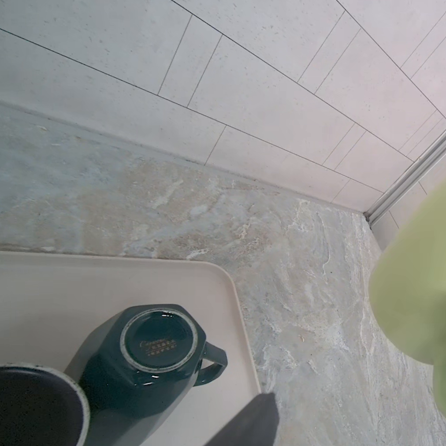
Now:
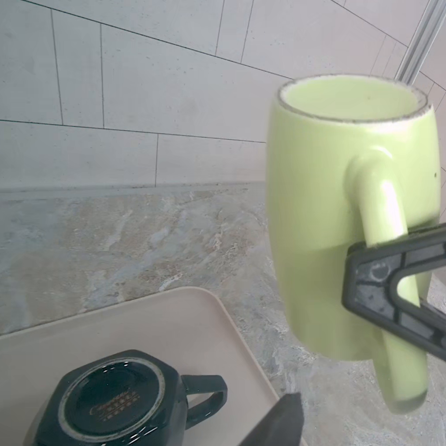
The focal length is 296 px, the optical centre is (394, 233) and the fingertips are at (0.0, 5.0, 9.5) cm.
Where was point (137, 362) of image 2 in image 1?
[181, 317]
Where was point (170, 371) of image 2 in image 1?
[202, 334]
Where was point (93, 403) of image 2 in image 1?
[144, 338]
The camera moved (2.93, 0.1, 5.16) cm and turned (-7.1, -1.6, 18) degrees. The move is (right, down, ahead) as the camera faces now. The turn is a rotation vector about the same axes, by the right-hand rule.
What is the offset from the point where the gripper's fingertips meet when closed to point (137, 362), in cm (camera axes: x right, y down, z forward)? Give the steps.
In image 1: (181, 317)
Lens distortion: small
Without the rotation = (181, 317) rotated by (7.1, 1.6, -18) degrees = (230, 334)
Shift in x = 230 - 137 = 93 px
Pixels from centre = 230 - 394 = -164 px
Depth = (focal length × move right - pixels from centre × move ahead) / shift = (296 × 2.93 - (-164) × 5.16) / 93 = (867.28 - (-846.24)) / 93 = 1713.52 / 93 = 18.4 cm
Right of the camera ≈ -16.0 cm
Down from the camera ≈ 7.5 cm
From the fingertips = (right, down, depth) - fingertips = (-16.0, 7.5, 18.4) - (0.0, 5.0, 9.5) = (-16.0, 2.5, 8.9) cm
Between the fingers? no
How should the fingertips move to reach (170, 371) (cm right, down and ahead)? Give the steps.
In image 1: (202, 334)
Lens distortion: small
Without the rotation = (202, 334) rotated by (7.1, 1.6, -18) degrees = (254, 343)
Shift in x = 254 - 170 = 84 px
Pixels from centre = 254 - 394 = -140 px
Depth = (focal length × move right - pixels from centre × move ahead) / shift = (296 × 2.93 - (-140) × 5.16) / 84 = (867.28 - (-722.4)) / 84 = 1589.68 / 84 = 18.9 cm
Right of the camera ≈ -14.3 cm
Down from the camera ≈ 8.2 cm
From the fingertips = (right, down, depth) - fingertips = (-14.3, 8.2, 18.9) - (0.0, 5.0, 9.5) = (-14.3, 3.2, 9.4) cm
Between the fingers? no
